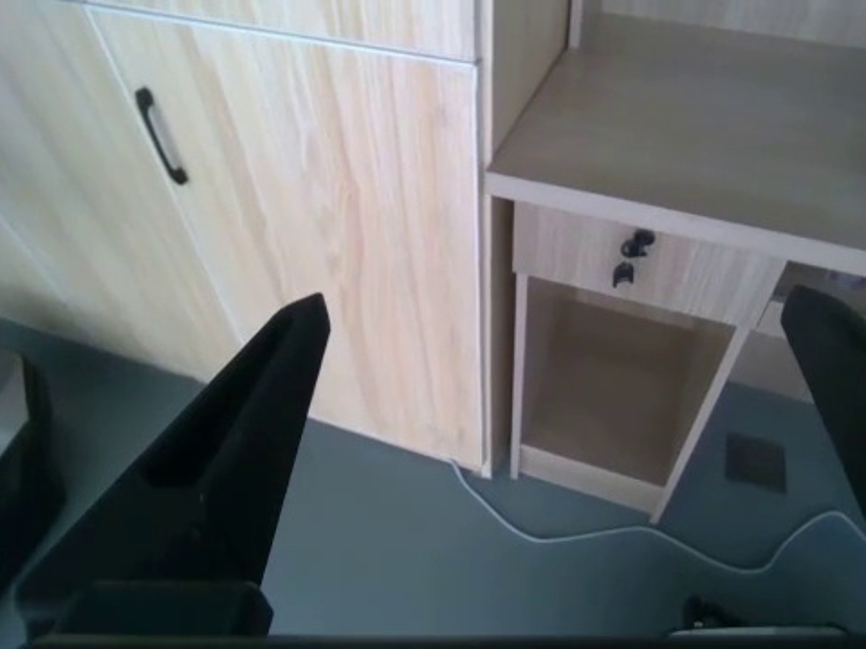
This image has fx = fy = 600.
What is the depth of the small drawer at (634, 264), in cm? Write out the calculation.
True size ≈ 26.4 cm
Opposite edges: (515, 239), (770, 294)
Apparent size = √((770 − 515)² + (294 − 239)²) = 261 px
Depth = focal length × true size / apparent size = 600 × 26.4 / 261 = 60.7 cm
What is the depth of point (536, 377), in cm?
92.4
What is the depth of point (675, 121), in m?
0.644
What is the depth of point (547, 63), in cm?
69.4
